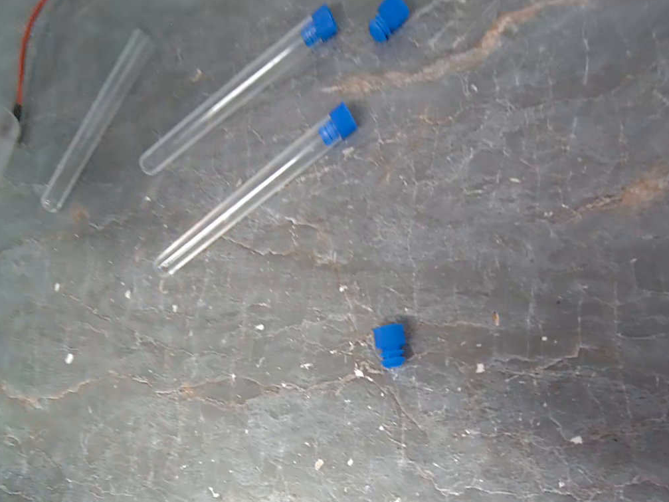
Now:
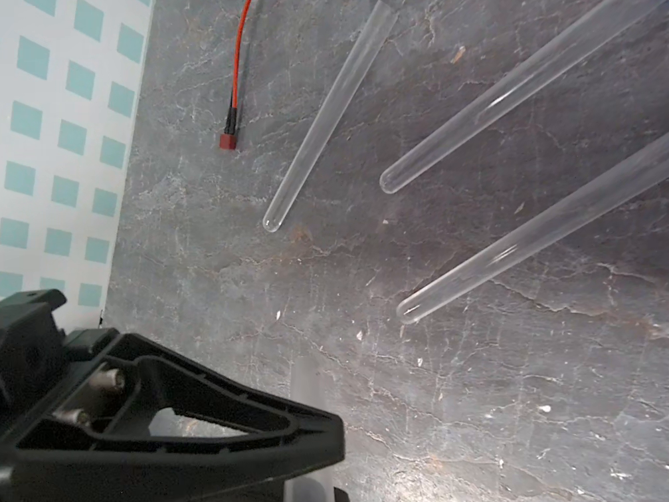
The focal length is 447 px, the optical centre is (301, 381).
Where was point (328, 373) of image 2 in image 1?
[101, 332]
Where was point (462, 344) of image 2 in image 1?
[204, 288]
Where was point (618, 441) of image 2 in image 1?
[303, 341]
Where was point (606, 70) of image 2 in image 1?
[284, 91]
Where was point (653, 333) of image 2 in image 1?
[318, 261]
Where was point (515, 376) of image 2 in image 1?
[240, 307]
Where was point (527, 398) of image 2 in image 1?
[249, 322]
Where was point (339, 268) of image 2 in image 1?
[110, 239]
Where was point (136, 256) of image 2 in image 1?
out of view
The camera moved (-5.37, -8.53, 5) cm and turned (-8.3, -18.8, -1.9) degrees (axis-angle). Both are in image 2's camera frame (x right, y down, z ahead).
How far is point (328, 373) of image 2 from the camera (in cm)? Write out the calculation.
Same point in image 1: (101, 332)
Lens distortion: small
Without the rotation = (101, 332) rotated by (8.3, 18.8, 1.9) degrees = (259, 268)
Parallax in y = 268 - 373 = -105 px
Pixels from centre = 268 - 381 = -113 px
Depth = (focal length * move down - pixels from centre * move ahead) / parallax = (447 * (-8.53) - (-113) * 5) / (-105) = (-3812.91 - (-565)) / (-105) = -3247.91 / (-105) = 30.9 cm
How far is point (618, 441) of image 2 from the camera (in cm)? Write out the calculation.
Same point in image 1: (303, 341)
Lens distortion: small
Without the rotation = (303, 341) rotated by (8.3, 18.8, 1.9) degrees = (460, 272)
Parallax in y = 272 - 441 = -169 px
Pixels from centre = 272 - 381 = -109 px
Depth = (focal length * move down - pixels from centre * move ahead) / parallax = (447 * (-8.53) - (-109) * 5) / (-169) = (-3812.91 - (-545)) / (-169) = -3267.91 / (-169) = 19.3 cm
